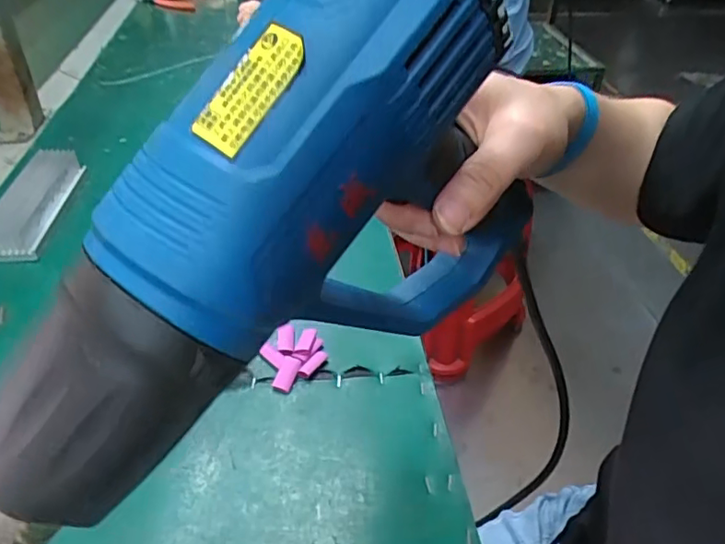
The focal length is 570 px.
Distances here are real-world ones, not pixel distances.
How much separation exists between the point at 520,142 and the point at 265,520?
0.25m

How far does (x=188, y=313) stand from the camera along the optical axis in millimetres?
164

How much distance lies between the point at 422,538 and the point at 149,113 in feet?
2.14

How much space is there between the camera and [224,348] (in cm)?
17.4

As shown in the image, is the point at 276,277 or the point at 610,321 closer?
the point at 276,277

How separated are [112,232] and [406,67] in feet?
0.33

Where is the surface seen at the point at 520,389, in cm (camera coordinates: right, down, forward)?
(38.1, 28.4, 136.8)

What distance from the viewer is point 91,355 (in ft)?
0.53

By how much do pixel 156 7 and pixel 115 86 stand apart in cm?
45.2

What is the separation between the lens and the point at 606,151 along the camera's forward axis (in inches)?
13.97

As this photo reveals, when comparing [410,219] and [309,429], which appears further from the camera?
[309,429]

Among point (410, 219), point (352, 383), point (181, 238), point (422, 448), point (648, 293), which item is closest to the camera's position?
point (181, 238)

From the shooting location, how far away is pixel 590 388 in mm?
1465

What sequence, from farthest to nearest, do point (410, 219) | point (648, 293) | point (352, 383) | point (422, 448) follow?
1. point (648, 293)
2. point (352, 383)
3. point (422, 448)
4. point (410, 219)

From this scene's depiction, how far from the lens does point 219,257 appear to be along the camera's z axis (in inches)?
6.43

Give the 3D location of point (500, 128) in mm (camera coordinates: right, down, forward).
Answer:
(61, -63, 248)

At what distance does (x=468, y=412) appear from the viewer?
131.1 centimetres

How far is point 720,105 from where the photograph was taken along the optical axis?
0.979ft

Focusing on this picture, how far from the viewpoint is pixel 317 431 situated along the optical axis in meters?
0.38

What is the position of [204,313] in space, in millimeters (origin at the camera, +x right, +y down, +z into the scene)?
(-46, 12, 166)

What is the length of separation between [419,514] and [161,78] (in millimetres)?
735

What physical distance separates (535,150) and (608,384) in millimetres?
1381

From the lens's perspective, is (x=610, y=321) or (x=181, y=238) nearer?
(x=181, y=238)
